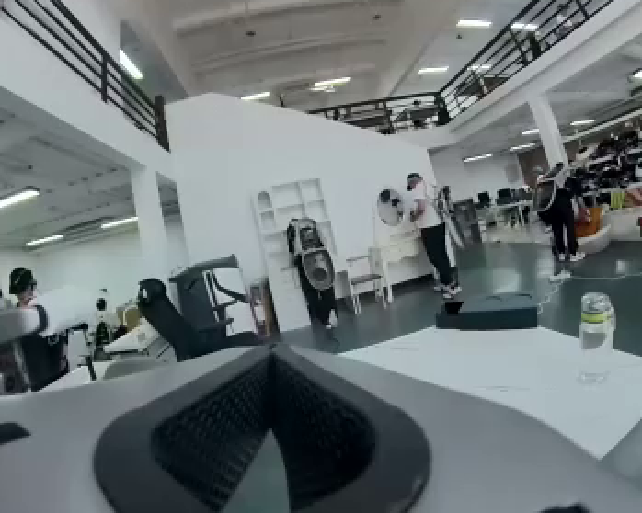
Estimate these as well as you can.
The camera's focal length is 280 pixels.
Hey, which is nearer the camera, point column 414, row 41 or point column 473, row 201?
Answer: Point column 414, row 41 is nearer the lens.
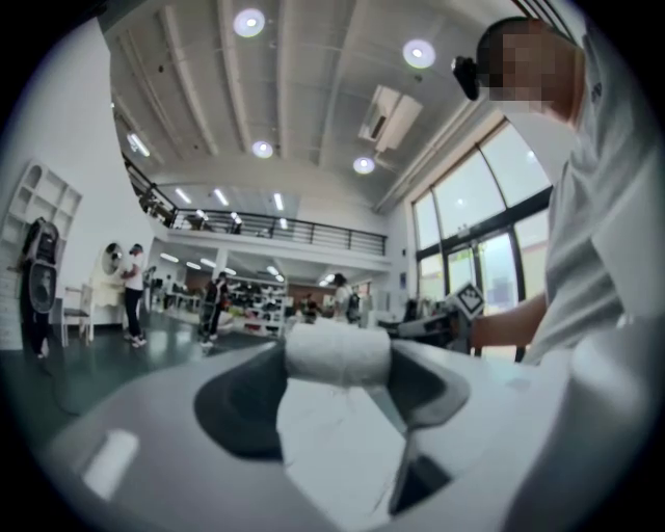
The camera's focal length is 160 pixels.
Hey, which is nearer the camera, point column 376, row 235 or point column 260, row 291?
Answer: Point column 260, row 291 is nearer the lens.
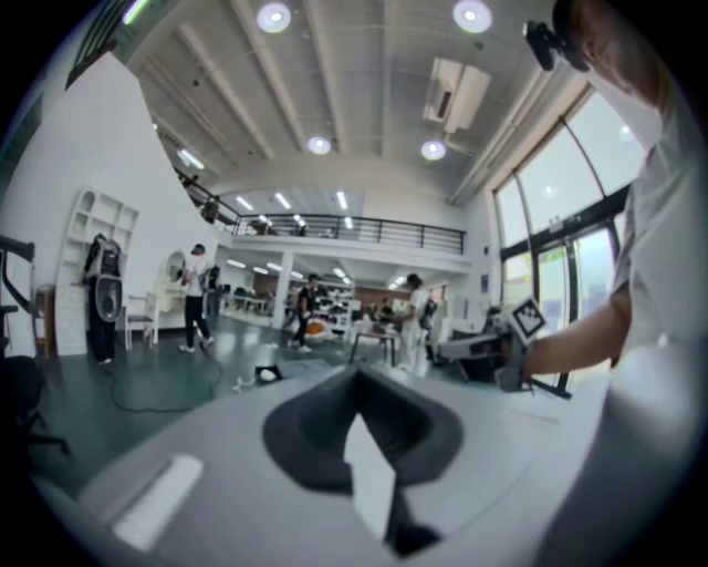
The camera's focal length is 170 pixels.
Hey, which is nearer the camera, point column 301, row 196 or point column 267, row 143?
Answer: Point column 267, row 143 is nearer the lens.
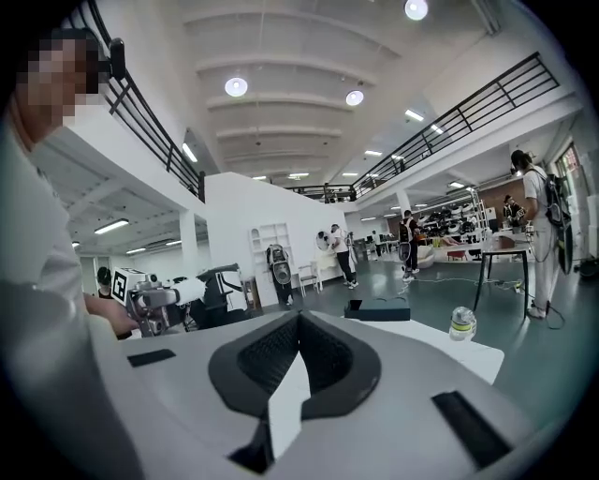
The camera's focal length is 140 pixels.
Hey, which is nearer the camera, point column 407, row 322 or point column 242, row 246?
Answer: Point column 407, row 322 is nearer the lens.
